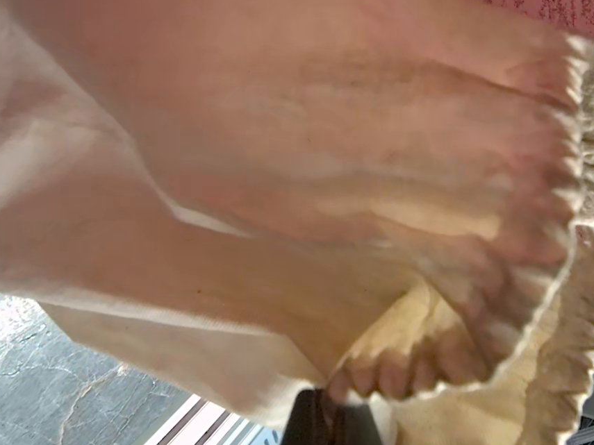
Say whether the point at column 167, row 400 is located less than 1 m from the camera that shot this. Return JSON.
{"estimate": true}
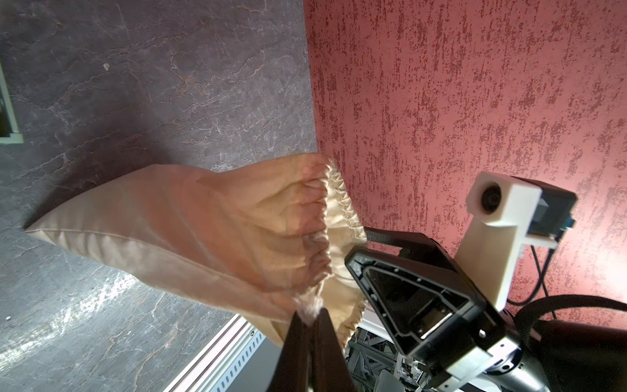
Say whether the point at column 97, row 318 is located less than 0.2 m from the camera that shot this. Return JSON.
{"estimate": false}
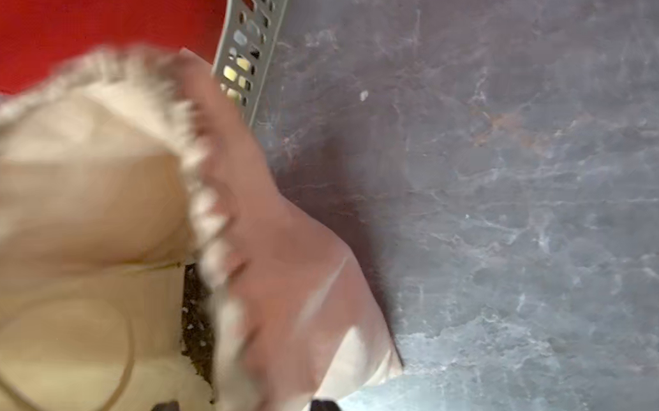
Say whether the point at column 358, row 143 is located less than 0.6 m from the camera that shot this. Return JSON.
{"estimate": true}
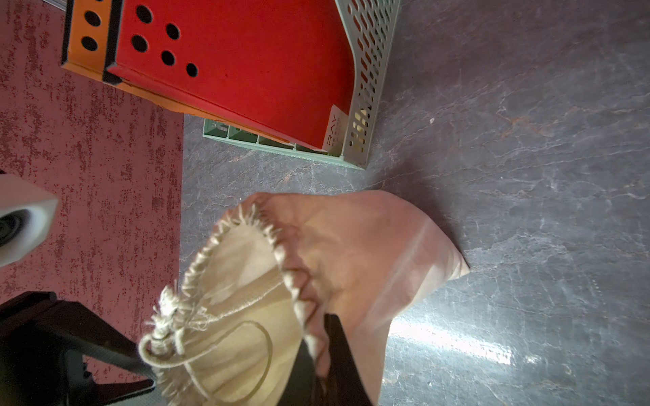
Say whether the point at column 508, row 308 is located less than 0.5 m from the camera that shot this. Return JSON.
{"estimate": true}
